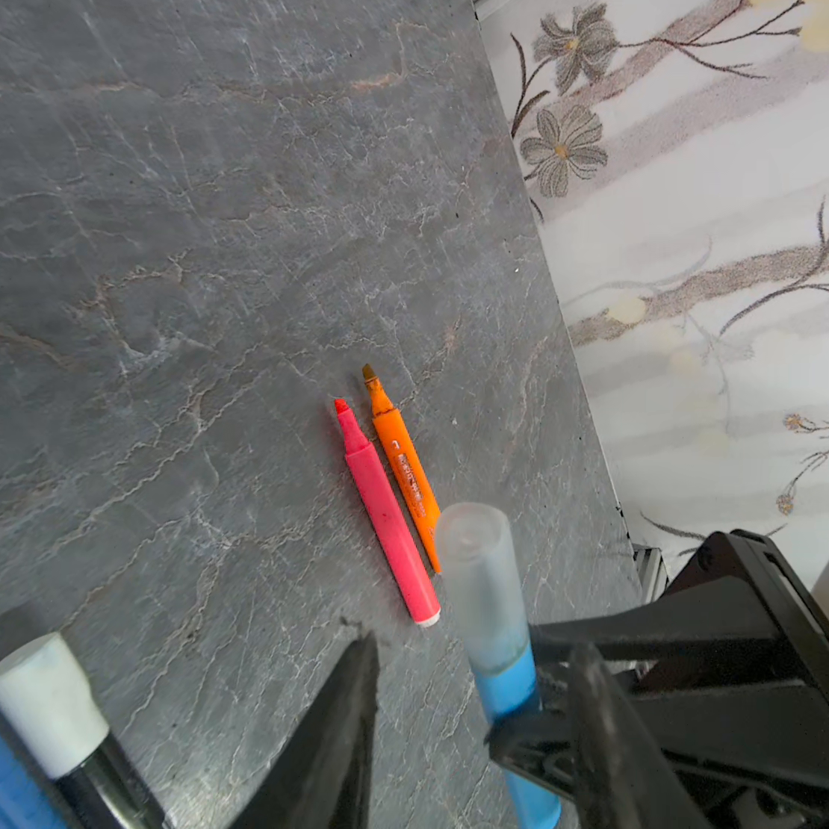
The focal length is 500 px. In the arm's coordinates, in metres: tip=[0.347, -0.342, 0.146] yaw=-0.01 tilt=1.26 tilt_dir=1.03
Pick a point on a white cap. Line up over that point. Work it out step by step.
White cap: at (36, 684)
Spot straight below the gripper: (125, 661)
Error right in the picture ≈ -0.027 m
Error up in the picture ≈ -0.004 m
Picture right, in the arm's axes = (cos(yaw), sin(yaw)) = (cos(-0.01), sin(-0.01)) = (1.000, -0.010)
Picture up, in the arm's axes = (-sin(yaw), cos(yaw)) = (0.010, 1.000)
Move = error right × picture right + error up × picture up = -0.027 × (1.000, -0.010) + (-0.004) × (0.010, 1.000) = (-0.027, -0.004) m
Target = tip + move = (0.347, -0.342) + (-0.027, -0.004) = (0.320, -0.346) m
Distance to move = √((-0.027)² + (-0.004)²) = 0.027 m
Lined up before the move (within 0.02 m)? 0.027 ≥ 0.02, so no
